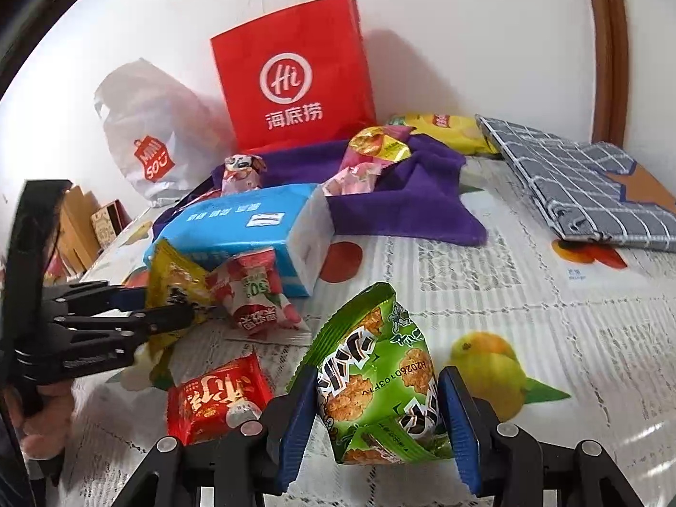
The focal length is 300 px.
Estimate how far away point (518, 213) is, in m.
0.262
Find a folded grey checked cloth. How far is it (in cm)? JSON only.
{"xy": [594, 187], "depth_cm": 26.8}
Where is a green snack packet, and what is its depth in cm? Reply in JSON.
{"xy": [379, 384], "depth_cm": 9.4}
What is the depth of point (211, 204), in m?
0.224
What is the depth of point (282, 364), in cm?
17.2
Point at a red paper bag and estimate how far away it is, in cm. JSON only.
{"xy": [297, 72], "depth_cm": 32.0}
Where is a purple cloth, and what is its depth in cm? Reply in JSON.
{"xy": [412, 201], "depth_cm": 23.8}
